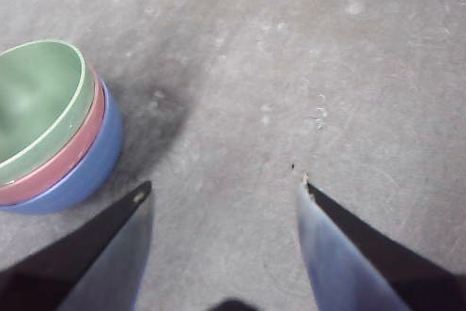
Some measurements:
What distance along the pointing axis separates the jaws from the round muted pinkish-red bowl seen at [51, 172]? No need to be exact. Write numbers in words.
Seventeen centimetres.
What distance along the pointing axis separates the jaws from the blue bowl seen at [78, 185]? No need to be exact. Write numbers in words.
Nineteen centimetres.
How far left or right of the fingertips is the blue bowl seen at [78, 185]? No need to be exact. Write numbers in words.
Left by twelve centimetres.
Straight-line distance, gripper fingertips to the green bowl seen at [29, 96]? No need to be exact. Write numbers in words.
Thirty-four centimetres.
Is the round muted pinkish-red bowl seen at [51, 172] to the gripper's left or to its right?
Left.
